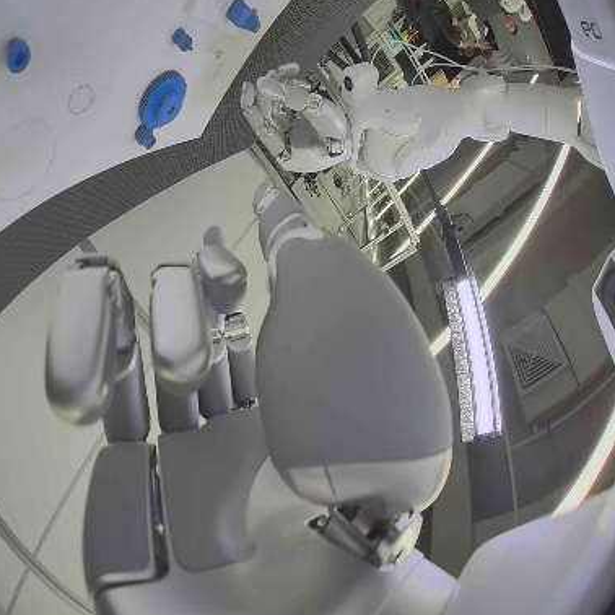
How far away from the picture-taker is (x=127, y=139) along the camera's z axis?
159mm

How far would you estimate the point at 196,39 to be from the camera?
0.131 meters

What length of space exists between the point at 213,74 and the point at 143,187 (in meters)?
0.191

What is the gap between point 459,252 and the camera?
22.70 inches

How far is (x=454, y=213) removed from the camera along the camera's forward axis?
2.544 metres

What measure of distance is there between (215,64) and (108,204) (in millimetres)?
218

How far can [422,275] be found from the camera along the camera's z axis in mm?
2379

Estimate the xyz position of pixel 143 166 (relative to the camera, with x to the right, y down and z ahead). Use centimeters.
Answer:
(-23.3, -16.1, 22.8)

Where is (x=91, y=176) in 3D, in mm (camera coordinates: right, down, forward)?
(-233, -111, 143)

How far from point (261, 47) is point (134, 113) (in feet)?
0.723

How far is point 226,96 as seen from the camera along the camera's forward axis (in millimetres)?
277

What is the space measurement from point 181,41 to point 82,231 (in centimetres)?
24.1

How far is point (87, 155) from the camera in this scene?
11.8 cm

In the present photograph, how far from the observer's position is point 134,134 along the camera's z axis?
6.42 inches

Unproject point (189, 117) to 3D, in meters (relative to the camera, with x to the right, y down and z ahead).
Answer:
(-0.169, -0.225, 0.240)

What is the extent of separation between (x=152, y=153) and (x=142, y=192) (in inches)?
3.29

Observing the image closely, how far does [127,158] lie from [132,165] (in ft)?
0.073

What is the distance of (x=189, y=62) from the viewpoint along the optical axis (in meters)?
0.151
